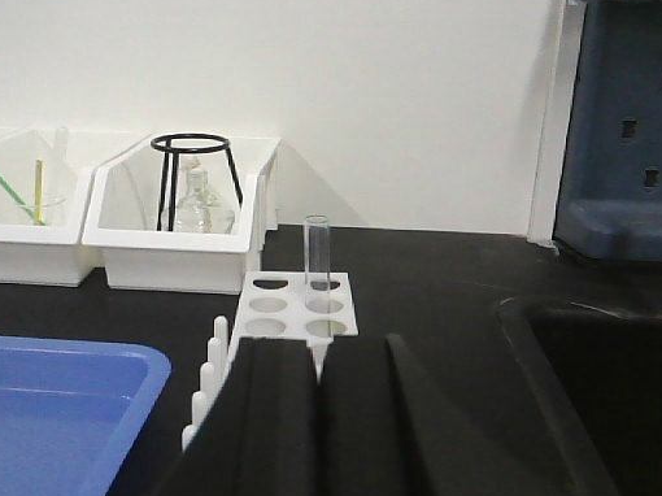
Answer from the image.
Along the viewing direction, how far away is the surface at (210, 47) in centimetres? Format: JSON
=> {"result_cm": 74.2}
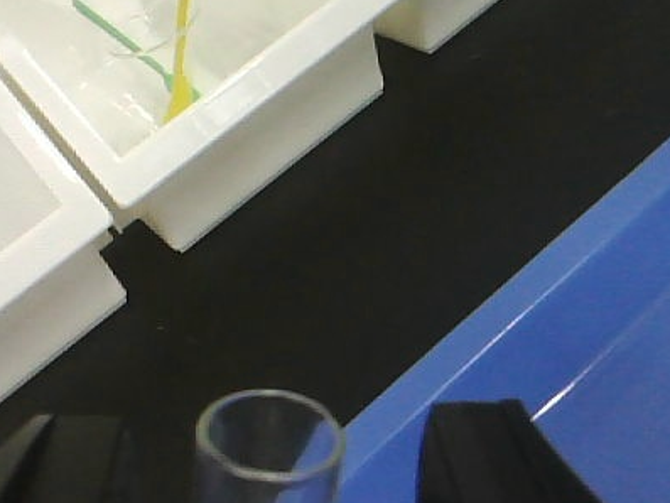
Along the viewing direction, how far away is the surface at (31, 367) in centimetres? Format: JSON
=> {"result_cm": 34.4}
